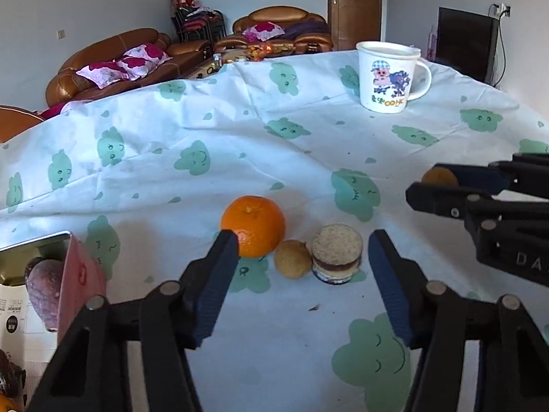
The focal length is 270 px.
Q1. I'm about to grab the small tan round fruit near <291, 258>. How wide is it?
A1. Probably around 2.3cm.

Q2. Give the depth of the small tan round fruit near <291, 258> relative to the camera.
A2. About 16.1cm from the camera.

